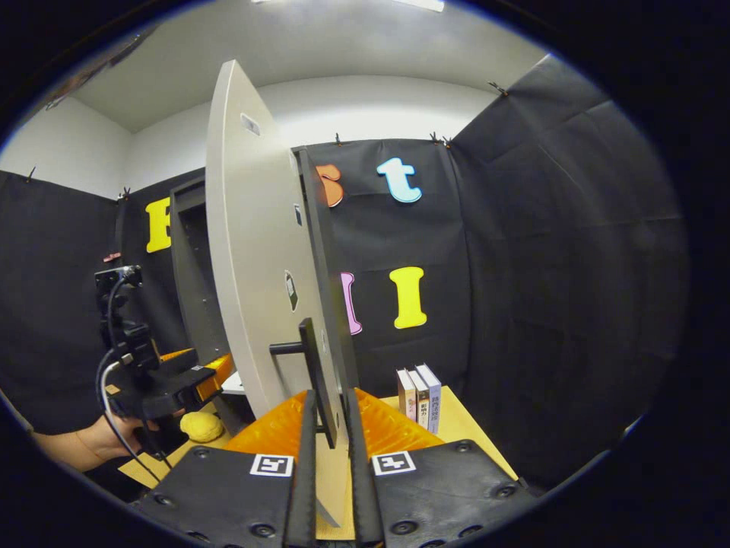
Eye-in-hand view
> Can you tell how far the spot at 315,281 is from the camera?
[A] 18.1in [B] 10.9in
[A]
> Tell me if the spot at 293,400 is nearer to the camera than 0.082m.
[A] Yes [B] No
[B]
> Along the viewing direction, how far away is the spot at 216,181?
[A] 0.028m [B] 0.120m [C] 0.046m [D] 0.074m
[B]
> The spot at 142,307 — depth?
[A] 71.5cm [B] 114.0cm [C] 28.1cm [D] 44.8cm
[A]
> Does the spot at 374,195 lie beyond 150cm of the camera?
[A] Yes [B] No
[B]
